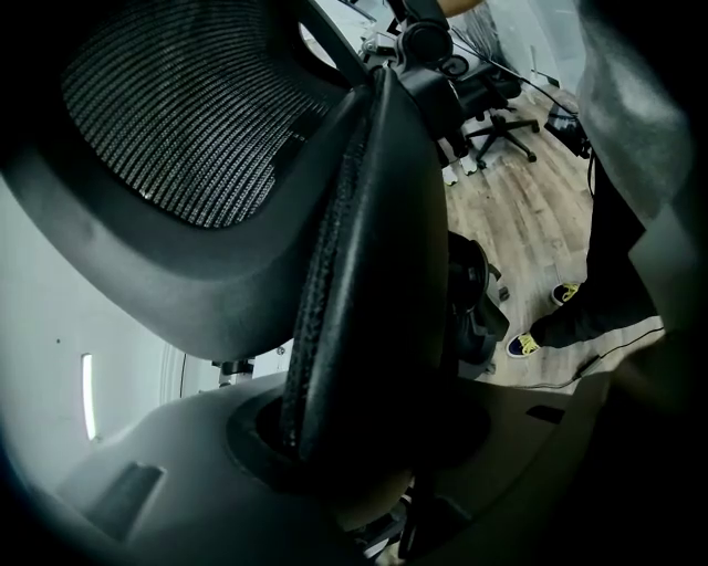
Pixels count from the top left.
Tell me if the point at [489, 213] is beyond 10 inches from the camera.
yep
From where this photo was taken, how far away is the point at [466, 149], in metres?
0.961 metres
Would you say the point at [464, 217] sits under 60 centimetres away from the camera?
nope
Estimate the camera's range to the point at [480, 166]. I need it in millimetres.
941 millimetres
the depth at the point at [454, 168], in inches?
45.2 inches
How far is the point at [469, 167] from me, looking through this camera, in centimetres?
100.1 centimetres
